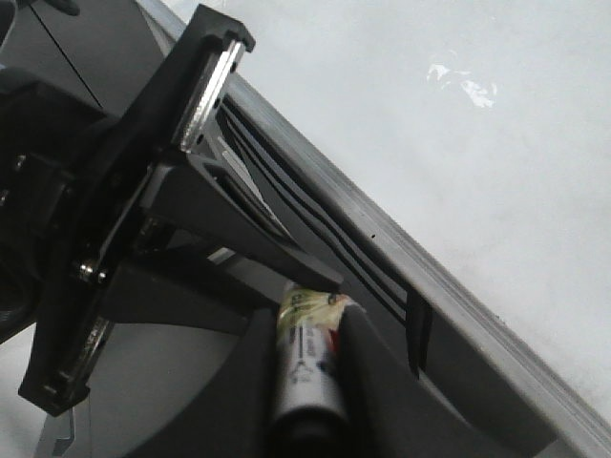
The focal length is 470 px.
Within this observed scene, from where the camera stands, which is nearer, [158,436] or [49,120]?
[158,436]

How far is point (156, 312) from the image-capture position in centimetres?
15.7

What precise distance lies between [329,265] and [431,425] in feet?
0.817

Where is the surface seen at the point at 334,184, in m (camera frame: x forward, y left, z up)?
(0.302, -0.016, 0.022)

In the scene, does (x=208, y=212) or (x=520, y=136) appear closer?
(x=208, y=212)

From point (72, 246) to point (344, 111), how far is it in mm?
191

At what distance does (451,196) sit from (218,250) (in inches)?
5.13

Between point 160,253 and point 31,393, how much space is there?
2.89 inches

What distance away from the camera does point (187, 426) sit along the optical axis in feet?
0.220

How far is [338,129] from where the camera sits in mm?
302

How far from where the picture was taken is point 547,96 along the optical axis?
0.687 feet

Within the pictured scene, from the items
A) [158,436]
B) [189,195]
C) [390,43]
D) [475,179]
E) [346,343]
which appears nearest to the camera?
[158,436]

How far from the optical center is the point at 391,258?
26.7 centimetres

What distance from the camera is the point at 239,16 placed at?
0.380 m

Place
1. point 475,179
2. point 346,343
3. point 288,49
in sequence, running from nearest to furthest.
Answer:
1. point 346,343
2. point 475,179
3. point 288,49

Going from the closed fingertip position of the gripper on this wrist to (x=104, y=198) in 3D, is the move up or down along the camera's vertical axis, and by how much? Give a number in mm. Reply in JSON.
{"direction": "up", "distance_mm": 39}

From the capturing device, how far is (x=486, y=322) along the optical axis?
0.755 ft

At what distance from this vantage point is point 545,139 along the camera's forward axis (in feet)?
0.690

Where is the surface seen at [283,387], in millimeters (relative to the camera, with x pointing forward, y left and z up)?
(87, 5, -31)

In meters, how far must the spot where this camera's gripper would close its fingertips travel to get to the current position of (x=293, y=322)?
0.010

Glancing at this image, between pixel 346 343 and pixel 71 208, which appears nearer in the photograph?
pixel 346 343

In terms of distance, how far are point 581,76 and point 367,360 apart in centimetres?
17.6

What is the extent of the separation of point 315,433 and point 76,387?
0.139 metres

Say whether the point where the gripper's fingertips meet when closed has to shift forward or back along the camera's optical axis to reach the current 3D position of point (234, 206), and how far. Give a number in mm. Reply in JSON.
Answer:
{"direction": "forward", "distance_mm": 33}

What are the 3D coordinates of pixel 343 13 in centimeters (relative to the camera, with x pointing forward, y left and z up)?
(29.6, -2.1, 12.9)

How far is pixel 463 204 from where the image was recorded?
24.0 centimetres

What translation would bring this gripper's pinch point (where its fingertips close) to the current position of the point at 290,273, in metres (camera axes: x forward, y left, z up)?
(0.032, 0.007, 0.014)
